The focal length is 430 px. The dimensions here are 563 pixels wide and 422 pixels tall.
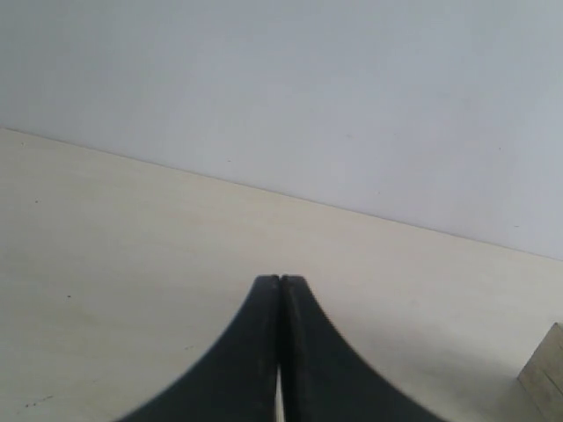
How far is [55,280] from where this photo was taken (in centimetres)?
41.8

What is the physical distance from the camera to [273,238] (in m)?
0.586

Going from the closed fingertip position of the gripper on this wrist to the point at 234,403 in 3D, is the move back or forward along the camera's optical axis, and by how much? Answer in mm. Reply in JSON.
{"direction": "back", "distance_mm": 58}

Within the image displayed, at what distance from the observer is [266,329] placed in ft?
0.286

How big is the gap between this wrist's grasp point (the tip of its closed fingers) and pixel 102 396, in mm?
274

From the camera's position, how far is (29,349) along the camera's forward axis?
345 mm

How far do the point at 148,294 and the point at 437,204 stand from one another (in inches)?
19.54

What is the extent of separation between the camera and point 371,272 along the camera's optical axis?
0.572 meters

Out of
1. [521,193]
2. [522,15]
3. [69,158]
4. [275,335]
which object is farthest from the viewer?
[521,193]

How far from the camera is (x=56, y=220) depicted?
50.2 cm

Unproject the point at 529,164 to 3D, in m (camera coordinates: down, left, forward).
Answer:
(-0.042, -0.391, 0.686)

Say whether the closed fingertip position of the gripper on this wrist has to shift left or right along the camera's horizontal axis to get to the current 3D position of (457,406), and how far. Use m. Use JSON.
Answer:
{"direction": "right", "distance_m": 0.163}

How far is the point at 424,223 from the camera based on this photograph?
74.4 centimetres

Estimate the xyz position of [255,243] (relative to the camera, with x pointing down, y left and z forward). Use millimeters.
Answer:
(68, 32, 563)

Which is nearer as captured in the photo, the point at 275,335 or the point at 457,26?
the point at 275,335

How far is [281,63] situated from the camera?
0.621 metres

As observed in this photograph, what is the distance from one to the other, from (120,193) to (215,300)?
232mm

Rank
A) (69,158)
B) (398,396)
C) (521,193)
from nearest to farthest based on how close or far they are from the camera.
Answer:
(398,396), (69,158), (521,193)

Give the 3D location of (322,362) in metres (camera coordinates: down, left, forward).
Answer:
(0.030, -0.007, 0.076)

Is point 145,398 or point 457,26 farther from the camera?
point 457,26

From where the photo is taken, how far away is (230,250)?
1.760ft

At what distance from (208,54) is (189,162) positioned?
175mm

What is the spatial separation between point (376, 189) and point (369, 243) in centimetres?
10.9

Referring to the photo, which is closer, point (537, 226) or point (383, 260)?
point (383, 260)

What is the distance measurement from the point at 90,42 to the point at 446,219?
61.8 cm

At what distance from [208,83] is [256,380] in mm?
607

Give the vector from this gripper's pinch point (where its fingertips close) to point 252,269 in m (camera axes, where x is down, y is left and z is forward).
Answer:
(0.060, 0.034, 0.392)
